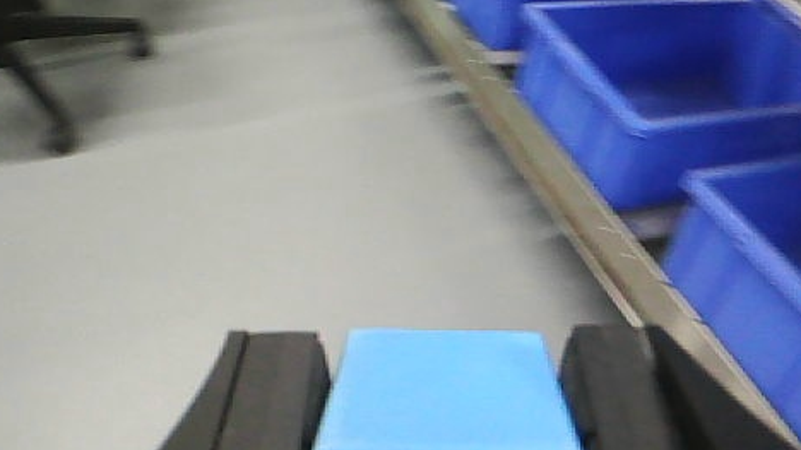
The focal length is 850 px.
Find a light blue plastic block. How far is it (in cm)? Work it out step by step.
Position in the image: (425, 399)
Endpoints: (319, 431), (578, 439)
Span in pixels = sqrt((578 - 319)^2 + (439 - 431)^2) = 259 px
Real span: about 3.1 cm
Distance = focal length * real span / span in pixels = 850 * 3.1 / 259 = 10.2 cm
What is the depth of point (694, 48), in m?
1.533
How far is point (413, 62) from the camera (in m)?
2.124
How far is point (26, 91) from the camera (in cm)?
179.5
